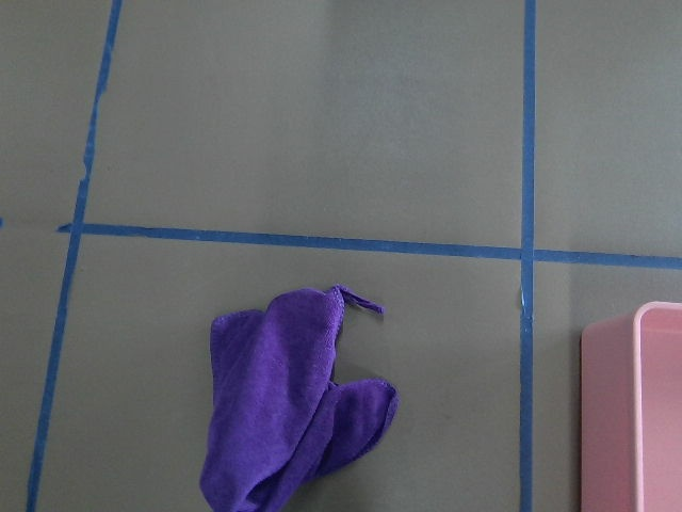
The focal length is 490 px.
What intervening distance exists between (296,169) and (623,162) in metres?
0.286

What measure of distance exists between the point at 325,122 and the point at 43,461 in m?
0.377

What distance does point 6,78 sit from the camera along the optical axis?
1.549 ft

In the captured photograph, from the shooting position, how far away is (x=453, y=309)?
0.414 meters

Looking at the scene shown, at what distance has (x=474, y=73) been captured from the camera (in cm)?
44.8

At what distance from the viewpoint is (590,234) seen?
41.9 centimetres

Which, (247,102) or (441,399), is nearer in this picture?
(441,399)

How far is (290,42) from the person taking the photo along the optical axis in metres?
0.462

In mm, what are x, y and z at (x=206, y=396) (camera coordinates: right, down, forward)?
(-115, 119, 415)

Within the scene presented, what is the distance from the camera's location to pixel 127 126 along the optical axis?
0.457 metres

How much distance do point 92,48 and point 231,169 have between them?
18.8cm

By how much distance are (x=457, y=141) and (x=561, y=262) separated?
13.7 cm

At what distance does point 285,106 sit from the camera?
0.452m

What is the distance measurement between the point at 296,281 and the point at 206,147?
149mm

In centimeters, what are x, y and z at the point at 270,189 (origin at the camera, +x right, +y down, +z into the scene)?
(-6.5, -5.8, 44.0)

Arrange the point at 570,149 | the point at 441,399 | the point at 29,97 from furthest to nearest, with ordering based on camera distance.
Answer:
the point at 29,97 > the point at 570,149 > the point at 441,399

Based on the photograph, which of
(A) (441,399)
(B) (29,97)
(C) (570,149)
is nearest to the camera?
(A) (441,399)

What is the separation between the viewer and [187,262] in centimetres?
43.3

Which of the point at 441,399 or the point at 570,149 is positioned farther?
the point at 570,149

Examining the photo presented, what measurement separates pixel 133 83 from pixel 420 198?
289 mm

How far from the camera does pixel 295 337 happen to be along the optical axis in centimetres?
39.3

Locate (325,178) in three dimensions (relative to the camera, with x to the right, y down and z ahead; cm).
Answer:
(-1.5, -6.7, 43.9)

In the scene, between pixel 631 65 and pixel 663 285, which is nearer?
pixel 663 285
